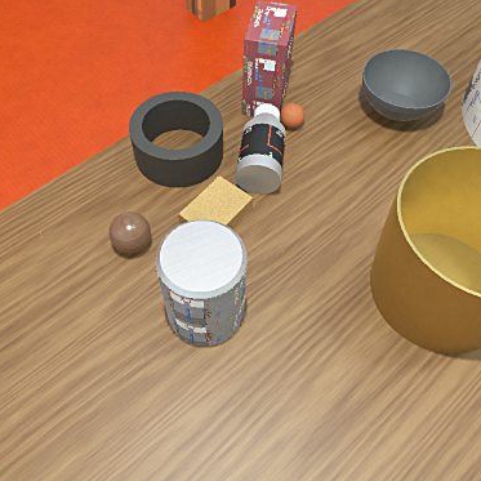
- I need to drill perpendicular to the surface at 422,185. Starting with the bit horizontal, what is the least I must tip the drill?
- Roughly 2°
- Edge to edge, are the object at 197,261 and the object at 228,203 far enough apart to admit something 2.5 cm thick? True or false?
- True
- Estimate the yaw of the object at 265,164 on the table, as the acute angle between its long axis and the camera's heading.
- Roughly 5°
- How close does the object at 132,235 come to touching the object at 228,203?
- Roughly 3.2 cm
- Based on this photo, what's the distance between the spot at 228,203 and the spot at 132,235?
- Roughly 11.0 cm
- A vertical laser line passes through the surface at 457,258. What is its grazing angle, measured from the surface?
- Roughly 90°
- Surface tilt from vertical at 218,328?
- Roughly 0°
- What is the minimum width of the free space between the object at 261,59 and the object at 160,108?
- Roughly 4.6 cm
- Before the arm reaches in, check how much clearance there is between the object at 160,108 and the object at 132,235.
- Roughly 6.0 cm
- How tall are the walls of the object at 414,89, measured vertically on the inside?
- Roughly 4.5 cm
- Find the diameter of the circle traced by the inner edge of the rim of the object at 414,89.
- Roughly 10.2 cm
